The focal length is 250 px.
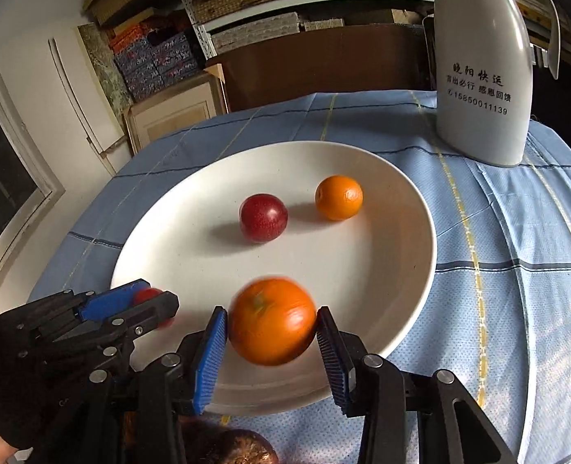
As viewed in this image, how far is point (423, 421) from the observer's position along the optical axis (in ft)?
0.179

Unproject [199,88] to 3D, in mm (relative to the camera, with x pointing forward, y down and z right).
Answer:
(977, -665, -381)

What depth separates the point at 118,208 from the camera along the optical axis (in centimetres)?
35.2

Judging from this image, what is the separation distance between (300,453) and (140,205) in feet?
1.207

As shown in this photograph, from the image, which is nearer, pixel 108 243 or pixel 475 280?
pixel 475 280

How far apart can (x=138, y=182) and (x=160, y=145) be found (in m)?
0.163

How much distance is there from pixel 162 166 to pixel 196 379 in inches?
17.30

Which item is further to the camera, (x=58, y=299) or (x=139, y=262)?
(x=139, y=262)

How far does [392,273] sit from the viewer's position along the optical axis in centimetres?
15.0

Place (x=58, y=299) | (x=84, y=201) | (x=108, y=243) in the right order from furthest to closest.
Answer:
(x=84, y=201)
(x=108, y=243)
(x=58, y=299)

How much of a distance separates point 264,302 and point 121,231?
298 millimetres

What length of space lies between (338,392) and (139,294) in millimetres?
148

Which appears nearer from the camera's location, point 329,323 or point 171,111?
point 329,323

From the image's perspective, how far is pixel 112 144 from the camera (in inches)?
44.41

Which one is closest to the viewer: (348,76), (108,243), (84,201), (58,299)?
(58,299)

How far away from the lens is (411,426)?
0.305 feet

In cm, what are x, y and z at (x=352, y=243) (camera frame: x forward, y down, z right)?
(18.7, 0.8, 5.1)

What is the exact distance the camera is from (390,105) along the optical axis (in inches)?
14.67

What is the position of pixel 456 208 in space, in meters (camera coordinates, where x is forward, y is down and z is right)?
(0.194, -0.024, 0.158)

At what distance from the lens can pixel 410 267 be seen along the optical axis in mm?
139

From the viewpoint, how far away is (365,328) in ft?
0.421

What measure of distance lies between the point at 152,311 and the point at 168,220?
0.432 ft

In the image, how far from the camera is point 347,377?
6.8 centimetres
